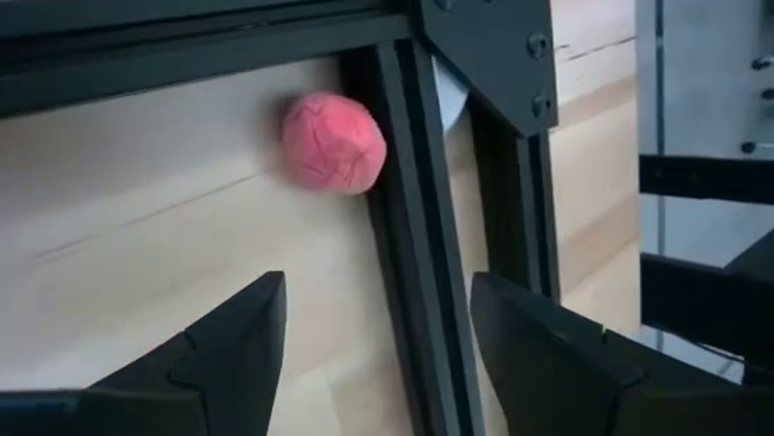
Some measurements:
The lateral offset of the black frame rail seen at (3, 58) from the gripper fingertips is 3.0 inches left.
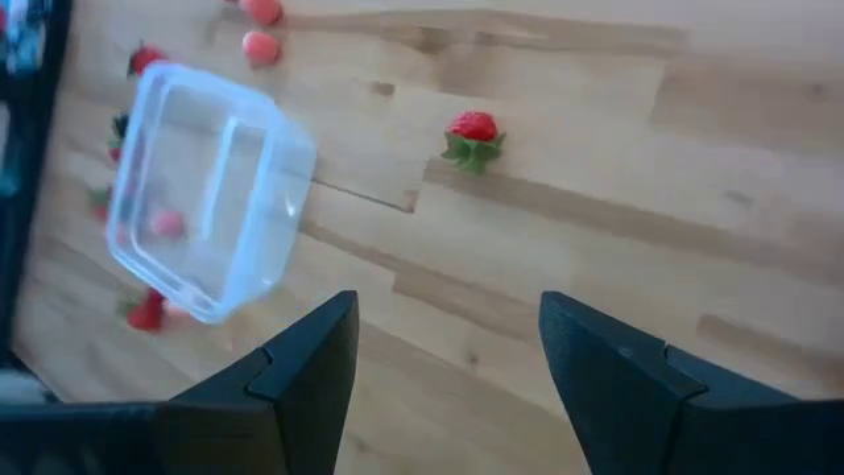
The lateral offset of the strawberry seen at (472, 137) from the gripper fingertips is 0.9 inches right.
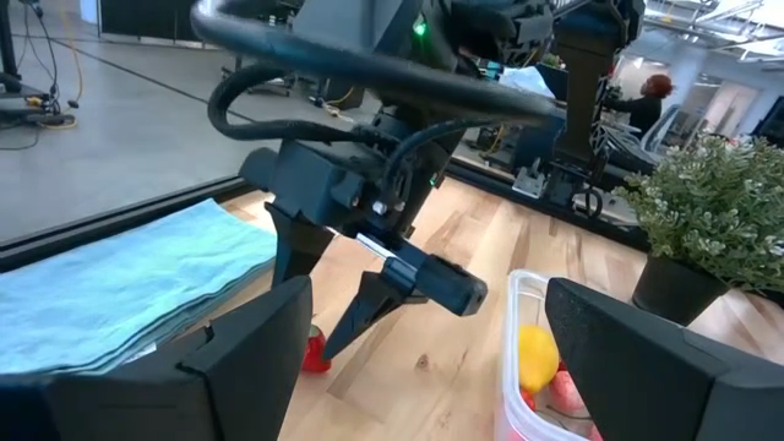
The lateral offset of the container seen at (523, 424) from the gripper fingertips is 2.3 inches right.
